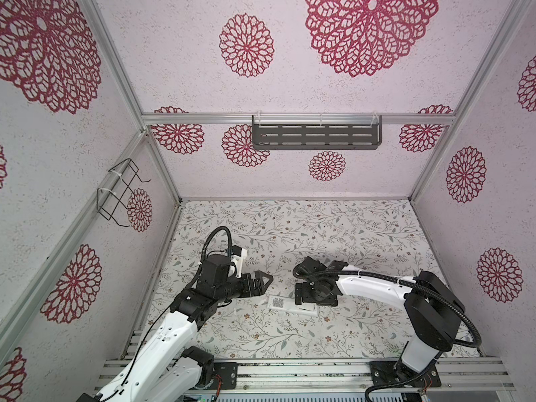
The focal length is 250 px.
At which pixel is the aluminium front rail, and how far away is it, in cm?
(225, 376), 74.5 cm
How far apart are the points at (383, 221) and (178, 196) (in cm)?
100.2
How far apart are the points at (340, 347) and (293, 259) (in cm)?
36.1
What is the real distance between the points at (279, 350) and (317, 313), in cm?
17.0
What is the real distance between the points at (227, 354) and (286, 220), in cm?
59.5
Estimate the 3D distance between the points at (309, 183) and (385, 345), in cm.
75.4
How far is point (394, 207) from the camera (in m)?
1.21
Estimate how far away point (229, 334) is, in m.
0.84
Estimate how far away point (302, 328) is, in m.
0.85
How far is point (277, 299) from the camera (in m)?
0.89
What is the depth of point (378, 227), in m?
1.13
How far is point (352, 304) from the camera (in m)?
0.90
